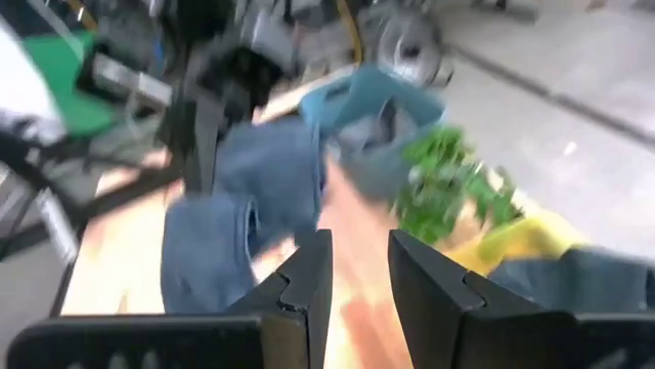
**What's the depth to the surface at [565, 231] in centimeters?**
I'd say 38.8 centimetres.

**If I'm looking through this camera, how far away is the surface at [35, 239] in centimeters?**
Roughly 75.0 centimetres from the viewpoint.

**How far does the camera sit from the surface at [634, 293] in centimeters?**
28.6 centimetres.

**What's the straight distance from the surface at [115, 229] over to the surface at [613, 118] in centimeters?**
Best guess: 223.5 centimetres.

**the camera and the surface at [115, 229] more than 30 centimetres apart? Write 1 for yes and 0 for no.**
1

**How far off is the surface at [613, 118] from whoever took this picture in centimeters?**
I'd estimate 172.2 centimetres.

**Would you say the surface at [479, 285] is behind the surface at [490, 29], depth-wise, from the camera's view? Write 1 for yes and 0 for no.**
0

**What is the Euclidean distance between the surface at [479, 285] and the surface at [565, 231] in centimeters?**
40.5 centimetres or so.

